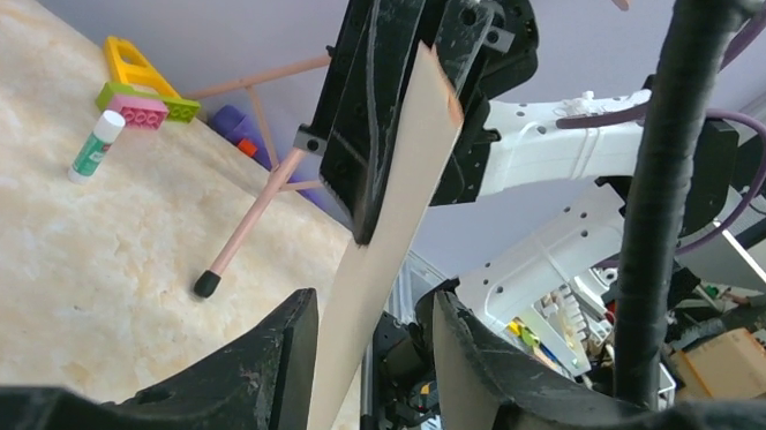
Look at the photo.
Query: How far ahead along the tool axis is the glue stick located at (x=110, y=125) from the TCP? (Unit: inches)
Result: approx. 11.3 inches
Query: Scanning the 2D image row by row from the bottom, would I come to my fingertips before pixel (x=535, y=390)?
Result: no
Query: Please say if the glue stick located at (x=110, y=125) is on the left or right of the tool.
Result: left
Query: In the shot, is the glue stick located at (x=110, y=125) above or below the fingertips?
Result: above
